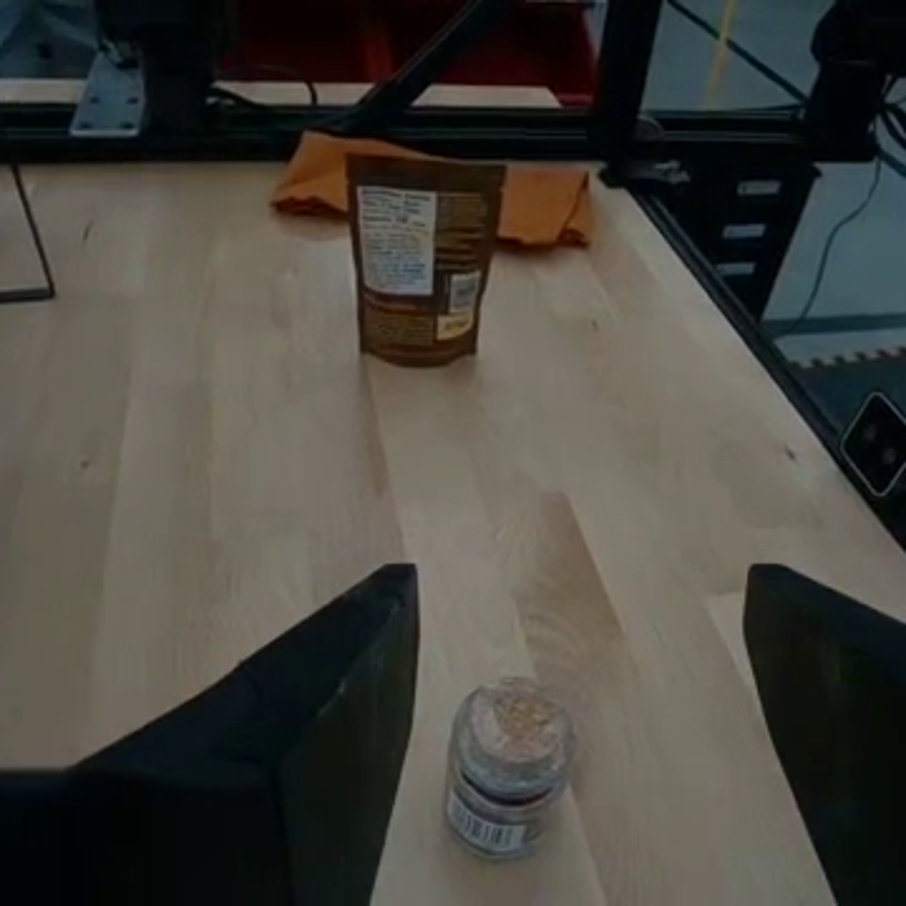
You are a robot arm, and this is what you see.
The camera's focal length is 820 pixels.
- Quick one: lateral offset from the jaws to the seasoning jar seen at (514, 741)? Reply in plain English.
- About 0.009 metres left.
- Distance from the jaw tips to the seasoning jar seen at (514, 741) along the approach axis? Reply in plain English.
- Estimated 0.112 metres.
- To have my jaws aim straight at the seasoning jar seen at (514, 741), which way in my camera view: up or down? Reply in plain English.
- It's down.
